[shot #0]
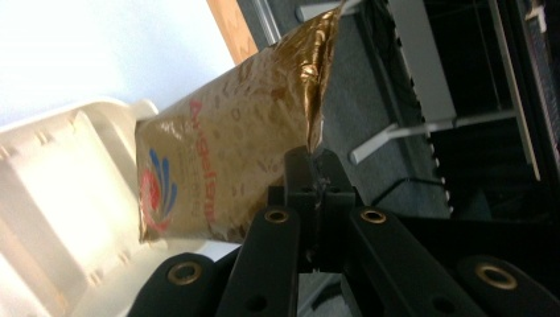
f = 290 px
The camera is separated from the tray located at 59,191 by 24 cm.
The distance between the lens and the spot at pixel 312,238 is 8 cm.
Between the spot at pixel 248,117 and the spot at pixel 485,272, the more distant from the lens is the spot at pixel 248,117.
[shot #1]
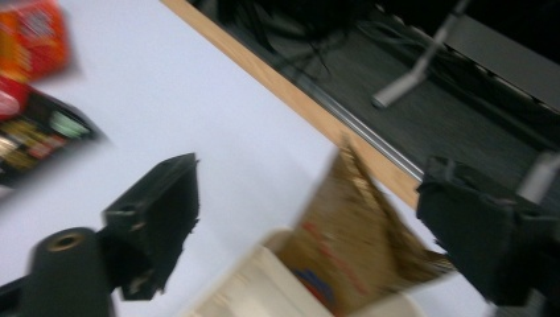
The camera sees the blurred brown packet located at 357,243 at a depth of 18 cm.
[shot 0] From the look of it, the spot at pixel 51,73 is 25 cm from the camera.
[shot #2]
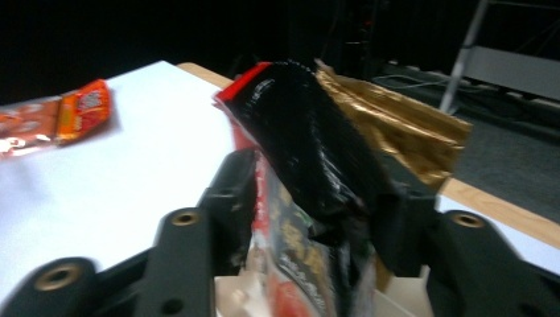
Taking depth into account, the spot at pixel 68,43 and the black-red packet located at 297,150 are 137 cm apart.
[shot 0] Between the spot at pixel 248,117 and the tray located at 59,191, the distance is 21 cm.
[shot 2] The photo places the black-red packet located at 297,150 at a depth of 8 cm.
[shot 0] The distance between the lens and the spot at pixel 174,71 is 32 cm.
